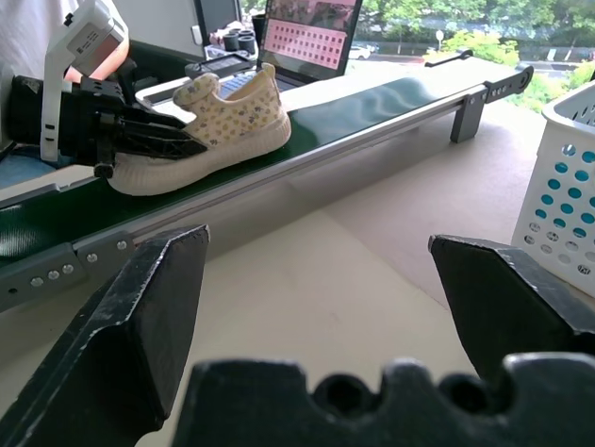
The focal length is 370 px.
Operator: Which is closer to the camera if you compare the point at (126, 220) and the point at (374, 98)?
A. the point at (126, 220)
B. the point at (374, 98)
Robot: A. the point at (126, 220)
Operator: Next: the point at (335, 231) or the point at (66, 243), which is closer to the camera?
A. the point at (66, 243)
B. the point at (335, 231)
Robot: A. the point at (66, 243)
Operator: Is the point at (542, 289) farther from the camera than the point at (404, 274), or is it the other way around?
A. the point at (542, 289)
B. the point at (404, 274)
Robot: B. the point at (404, 274)
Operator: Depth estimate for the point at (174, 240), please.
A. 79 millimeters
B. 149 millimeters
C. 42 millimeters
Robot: A. 79 millimeters
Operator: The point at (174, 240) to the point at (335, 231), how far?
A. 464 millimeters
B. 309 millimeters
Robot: B. 309 millimeters
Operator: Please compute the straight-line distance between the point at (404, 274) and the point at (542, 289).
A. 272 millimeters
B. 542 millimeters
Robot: A. 272 millimeters
